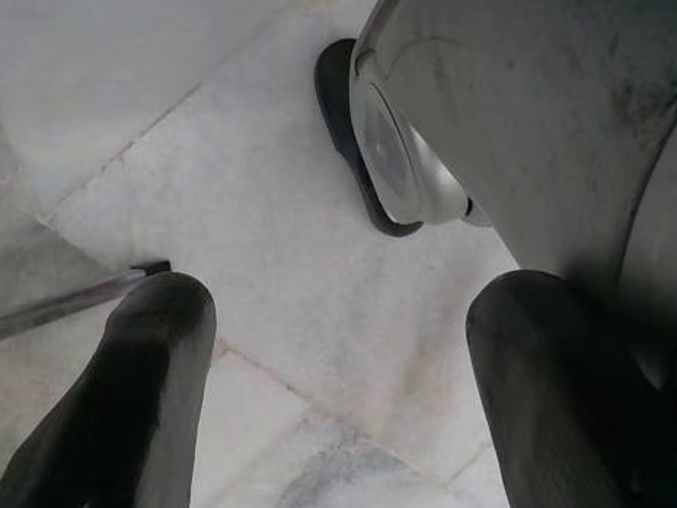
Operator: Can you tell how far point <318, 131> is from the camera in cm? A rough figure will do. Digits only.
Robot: 55
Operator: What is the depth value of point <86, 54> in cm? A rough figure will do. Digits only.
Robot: 51
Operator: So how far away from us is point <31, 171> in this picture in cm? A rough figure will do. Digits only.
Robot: 53
